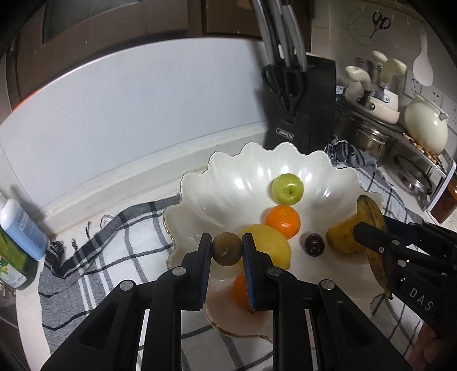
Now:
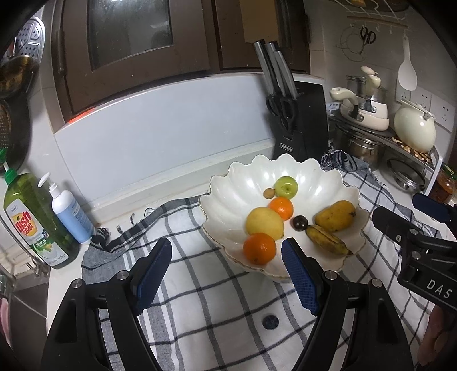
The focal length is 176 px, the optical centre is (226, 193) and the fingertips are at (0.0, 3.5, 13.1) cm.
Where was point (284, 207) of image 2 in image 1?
[290, 221]
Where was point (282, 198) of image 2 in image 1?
[285, 207]
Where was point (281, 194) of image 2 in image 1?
[281, 199]
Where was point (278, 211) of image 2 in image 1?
[281, 228]
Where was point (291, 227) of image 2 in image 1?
[303, 252]
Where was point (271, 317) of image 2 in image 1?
out of view
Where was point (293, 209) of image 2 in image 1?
[300, 224]
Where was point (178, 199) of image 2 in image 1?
[140, 203]
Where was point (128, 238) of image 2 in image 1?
[81, 260]
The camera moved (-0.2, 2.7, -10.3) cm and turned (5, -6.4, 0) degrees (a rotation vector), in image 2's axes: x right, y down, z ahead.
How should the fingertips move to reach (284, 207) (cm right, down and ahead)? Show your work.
Match in image 1: (290, 221)
Lens distortion: small
Corrected for the turn = (290, 221) rotated by (-5, 6.4, 0) degrees = (315, 239)
Disparity in y = 239 - 207 = 32 px
Pixels from centre = 239 - 193 = 46 px
Depth = (focal length * move down - pixels from centre * move ahead) / disparity = (176 * 2.7 - 46 * (-10.3)) / 32 = (475.2 - (-473.8)) / 32 = 949 / 32 = 29.7 cm
Right of the camera ~ 10.2 cm
Down from the camera ~ 2.3 cm
From the fingertips = (right, down, depth) - fingertips = (10.2, 2.3, 29.7) - (0.0, 3.5, 13.1) = (10.2, -1.2, 16.6) cm
Would the fingertips close on that exact spot? no
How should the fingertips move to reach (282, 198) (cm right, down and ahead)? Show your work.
Match in image 1: (285, 207)
Lens distortion: small
Corrected for the turn = (285, 207) rotated by (-5, 6.4, 0) degrees = (309, 224)
Disparity in x = 309 - 282 = 27 px
Pixels from centre = 309 - 226 = 83 px
Depth = (focal length * move right - pixels from centre * move ahead) / disparity = (176 * (-0.2) - 83 * (-10.3)) / 27 = (-35.2 - (-854.9)) / 27 = 819.7 / 27 = 30.4 cm
Right of the camera ~ 10.0 cm
Down from the camera ~ 0.8 cm
From the fingertips = (right, down, depth) - fingertips = (10.0, 0.8, 30.4) - (0.0, 3.5, 13.1) = (10.0, -2.7, 17.3) cm
Would the fingertips close on that exact spot? no
